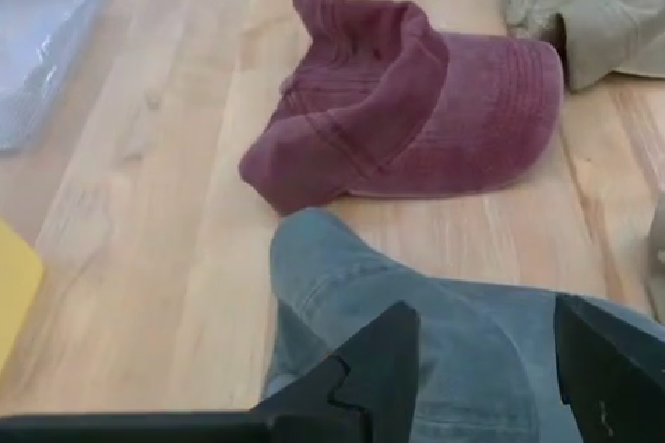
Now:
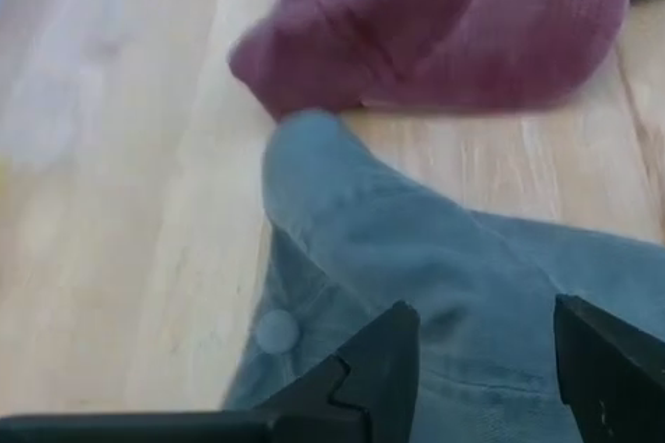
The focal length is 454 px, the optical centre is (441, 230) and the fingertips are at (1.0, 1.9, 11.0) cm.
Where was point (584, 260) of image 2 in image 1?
[535, 317]
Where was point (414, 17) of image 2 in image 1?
[388, 124]
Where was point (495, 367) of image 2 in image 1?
[458, 407]
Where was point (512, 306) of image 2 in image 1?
[472, 358]
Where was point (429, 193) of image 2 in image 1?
[406, 270]
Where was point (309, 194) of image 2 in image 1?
[309, 276]
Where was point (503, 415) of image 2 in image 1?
out of view
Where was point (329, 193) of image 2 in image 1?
[324, 274]
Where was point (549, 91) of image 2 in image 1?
[504, 173]
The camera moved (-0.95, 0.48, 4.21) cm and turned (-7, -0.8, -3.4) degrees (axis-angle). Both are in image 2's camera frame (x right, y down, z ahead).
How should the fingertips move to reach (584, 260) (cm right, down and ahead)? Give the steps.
In image 1: (535, 317)
Lens distortion: small
Corrected for the turn = (535, 317) rotated by (7, 0.8, 3.4) degrees = (536, 266)
Parallax in x = 536 - 584 = -48 px
Pixels from centre = 536 - 441 = 95 px
Depth = (focal length * move right - pixels from centre * move ahead) / parallax = (454 * (-0.95) - 95 * 4.21) / (-48) = (-431.3 - 399.95) / (-48) = -831.25 / (-48) = 17.3 cm
Right of the camera = (x - centre x) * depth / focal length = (584 - 441) * 17.3 / 454 = 5.4 cm
Down from the camera = (y - centre y) * depth / focal length = (260 - 230) * 17.3 / 454 = 1.1 cm
Offset = (right, down, depth) - fingertips = (5.4, 1.1, 17.3) - (1.0, 1.9, 11.0) = (4.4, -0.8, 6.3) cm
Is that point where the fingertips would close? no
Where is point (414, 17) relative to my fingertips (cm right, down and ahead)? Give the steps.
In image 1: (388, 124)
Lens distortion: small
Corrected for the turn = (388, 124) rotated by (7, 0.8, 3.4) degrees = (401, 61)
Parallax in y = 61 - 17 = 44 px
Pixels from centre = 61 - 230 = -169 px
Depth = (focal length * move down - pixels from centre * move ahead) / parallax = (454 * 0.48 - (-169) * 4.21) / 44 = (217.92 - (-711.49)) / 44 = 929.41 / 44 = 21.1 cm
Right of the camera = (x - centre x) * depth / focal length = (414 - 441) * 21.1 / 454 = -1.3 cm
Down from the camera = (y - centre y) * depth / focal length = (17 - 230) * 21.1 / 454 = -9.9 cm
Offset = (right, down, depth) - fingertips = (-1.3, -9.9, 21.1) - (1.0, 1.9, 11.0) = (-2.3, -11.8, 10.1) cm
Is that point where the fingertips would close? no
